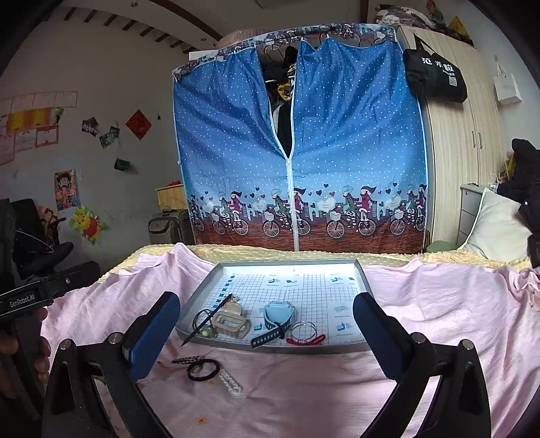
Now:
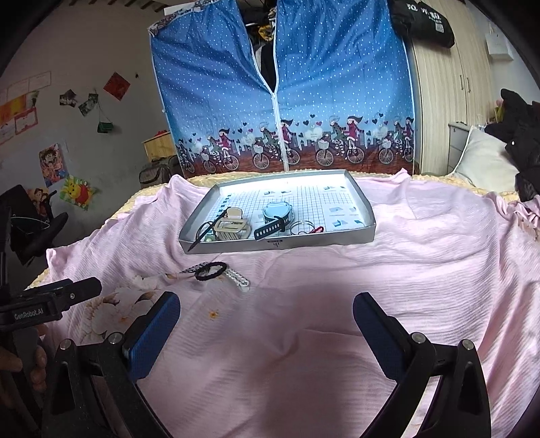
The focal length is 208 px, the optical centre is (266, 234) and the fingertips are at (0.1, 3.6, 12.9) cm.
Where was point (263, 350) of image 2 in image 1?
out of view
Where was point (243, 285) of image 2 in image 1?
[235, 392]
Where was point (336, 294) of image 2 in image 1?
[328, 413]
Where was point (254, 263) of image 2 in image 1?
[249, 368]
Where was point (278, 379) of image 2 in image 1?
out of view
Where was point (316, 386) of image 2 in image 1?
out of view
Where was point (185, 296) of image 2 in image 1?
[175, 396]
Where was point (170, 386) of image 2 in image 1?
out of view
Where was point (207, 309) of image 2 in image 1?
[195, 415]
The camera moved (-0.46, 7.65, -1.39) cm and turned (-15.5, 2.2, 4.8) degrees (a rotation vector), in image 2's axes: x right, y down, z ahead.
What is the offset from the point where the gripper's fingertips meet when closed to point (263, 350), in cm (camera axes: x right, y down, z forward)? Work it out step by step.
In image 1: out of view, so can't triangulate
Depth by eye: about 17.6 cm
Right of the camera: about -0.3 cm
Down from the camera: about 11.1 cm
Offset = (right, down, depth) - fingertips = (-0.3, 11.1, 17.6) - (0.1, 3.6, 12.9) = (-0.4, 7.5, 4.7) cm
Between the fingers? no
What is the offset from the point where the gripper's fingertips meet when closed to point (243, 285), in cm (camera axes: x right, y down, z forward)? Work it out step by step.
In image 1: (235, 392)
Lens distortion: too large to triangulate
Depth by eye: about 27.0 cm
Right of the camera: about -3.1 cm
Down from the camera: about 6.8 cm
Offset = (right, down, depth) - fingertips = (-3.1, 6.8, 27.0) - (0.1, 3.6, 12.9) = (-3.2, 3.2, 14.1) cm
Between the fingers? no
